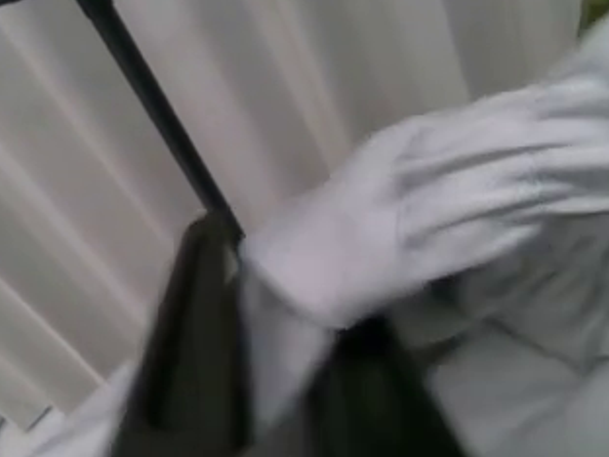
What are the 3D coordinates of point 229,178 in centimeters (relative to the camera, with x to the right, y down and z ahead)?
(-15.9, -10.1, 130.4)

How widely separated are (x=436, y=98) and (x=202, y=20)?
45.7cm

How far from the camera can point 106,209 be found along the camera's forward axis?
1287mm

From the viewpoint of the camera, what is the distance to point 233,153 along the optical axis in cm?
126.8

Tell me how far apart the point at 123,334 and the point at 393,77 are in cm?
87.9

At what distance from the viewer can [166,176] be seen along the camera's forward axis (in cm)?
126.4

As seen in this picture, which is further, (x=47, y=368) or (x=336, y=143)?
(x=47, y=368)

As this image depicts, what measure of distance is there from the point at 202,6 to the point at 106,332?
83.5 centimetres

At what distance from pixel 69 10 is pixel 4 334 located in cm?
81.0

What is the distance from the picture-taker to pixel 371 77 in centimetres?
119.4

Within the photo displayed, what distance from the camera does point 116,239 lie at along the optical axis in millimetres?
1340

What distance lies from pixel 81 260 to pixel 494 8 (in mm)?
959

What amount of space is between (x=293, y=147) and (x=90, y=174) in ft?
1.357

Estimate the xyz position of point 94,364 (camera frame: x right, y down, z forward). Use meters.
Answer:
(-0.527, 0.343, 1.511)

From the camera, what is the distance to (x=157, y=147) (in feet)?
3.985

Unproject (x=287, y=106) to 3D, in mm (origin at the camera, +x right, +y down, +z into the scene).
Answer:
(-37, -233, 1232)

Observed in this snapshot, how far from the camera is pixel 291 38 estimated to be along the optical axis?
111.6 cm

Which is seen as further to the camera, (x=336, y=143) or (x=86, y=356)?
(x=86, y=356)

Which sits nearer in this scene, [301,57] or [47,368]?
[301,57]

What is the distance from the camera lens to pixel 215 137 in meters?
1.241

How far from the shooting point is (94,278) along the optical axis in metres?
1.404
